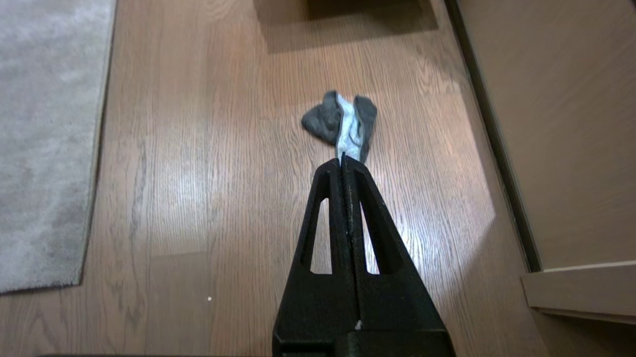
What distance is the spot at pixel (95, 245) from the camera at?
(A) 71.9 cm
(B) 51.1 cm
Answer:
(A)
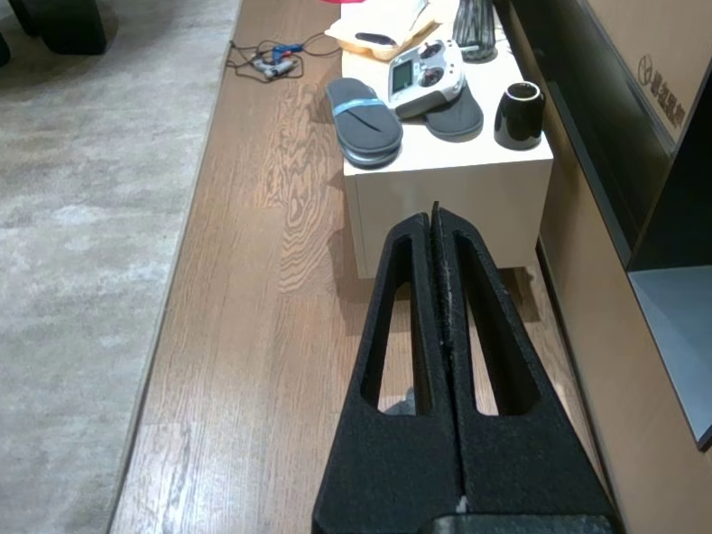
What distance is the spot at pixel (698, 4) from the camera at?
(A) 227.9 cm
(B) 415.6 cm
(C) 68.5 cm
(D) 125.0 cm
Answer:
(C)
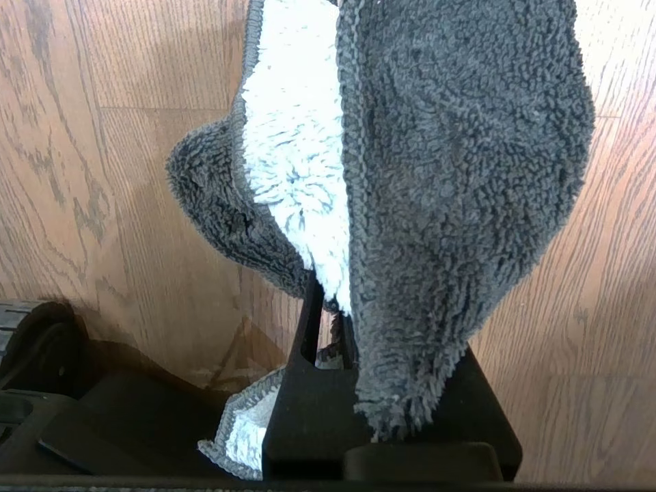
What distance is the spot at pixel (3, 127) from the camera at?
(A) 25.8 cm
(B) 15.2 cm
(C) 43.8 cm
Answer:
(C)
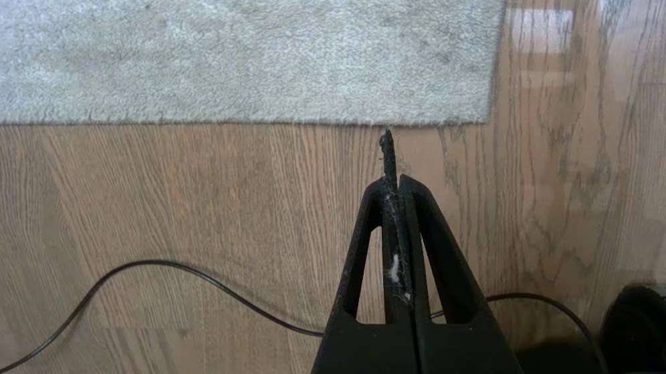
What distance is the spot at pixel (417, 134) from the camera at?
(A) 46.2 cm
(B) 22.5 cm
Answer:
(A)
